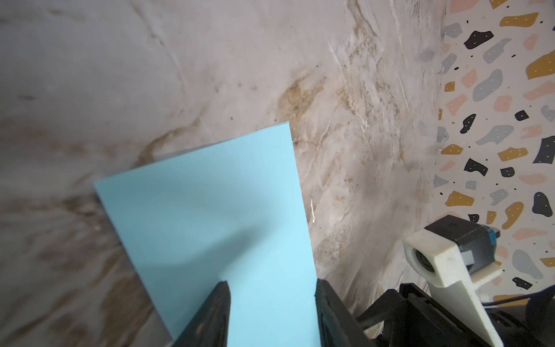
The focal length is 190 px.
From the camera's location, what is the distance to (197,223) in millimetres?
89

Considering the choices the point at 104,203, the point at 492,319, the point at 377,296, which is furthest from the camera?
the point at 377,296

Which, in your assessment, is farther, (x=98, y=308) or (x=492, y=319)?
(x=492, y=319)

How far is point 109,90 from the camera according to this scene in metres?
0.07

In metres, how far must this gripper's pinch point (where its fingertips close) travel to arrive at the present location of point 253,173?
0.06

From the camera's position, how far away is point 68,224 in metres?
0.06

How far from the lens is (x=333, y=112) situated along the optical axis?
15.7 centimetres

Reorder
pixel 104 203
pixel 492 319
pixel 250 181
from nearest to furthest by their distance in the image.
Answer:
pixel 104 203 → pixel 250 181 → pixel 492 319

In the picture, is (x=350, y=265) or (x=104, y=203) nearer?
(x=104, y=203)

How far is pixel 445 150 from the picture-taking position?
506mm

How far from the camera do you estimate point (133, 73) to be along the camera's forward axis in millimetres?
70

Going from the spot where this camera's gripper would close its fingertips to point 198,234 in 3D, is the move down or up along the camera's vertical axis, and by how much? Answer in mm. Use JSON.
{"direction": "up", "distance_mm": 29}

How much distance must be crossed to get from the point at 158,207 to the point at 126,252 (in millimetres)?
18

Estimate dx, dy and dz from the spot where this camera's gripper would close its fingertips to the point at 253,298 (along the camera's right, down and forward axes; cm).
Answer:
(-1.0, 1.2, 2.0)

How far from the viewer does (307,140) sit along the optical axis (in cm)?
13.8

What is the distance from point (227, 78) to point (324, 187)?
10.2cm

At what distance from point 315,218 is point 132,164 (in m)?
0.12

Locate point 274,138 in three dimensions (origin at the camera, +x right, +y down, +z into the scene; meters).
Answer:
(0.001, -0.024, 0.116)

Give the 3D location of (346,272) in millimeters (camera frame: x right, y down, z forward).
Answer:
(73, 84, 195)

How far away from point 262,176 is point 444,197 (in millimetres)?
629

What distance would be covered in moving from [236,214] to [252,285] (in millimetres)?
42

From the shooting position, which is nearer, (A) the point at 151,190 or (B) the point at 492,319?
(A) the point at 151,190

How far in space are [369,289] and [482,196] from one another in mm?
469

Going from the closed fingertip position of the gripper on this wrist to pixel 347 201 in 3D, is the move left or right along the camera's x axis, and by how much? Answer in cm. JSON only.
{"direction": "right", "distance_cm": 7.0}

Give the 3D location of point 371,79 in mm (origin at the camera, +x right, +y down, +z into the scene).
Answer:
(100, -98, 198)

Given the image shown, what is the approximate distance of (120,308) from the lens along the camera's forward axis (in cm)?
7.2

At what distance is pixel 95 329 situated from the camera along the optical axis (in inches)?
2.69
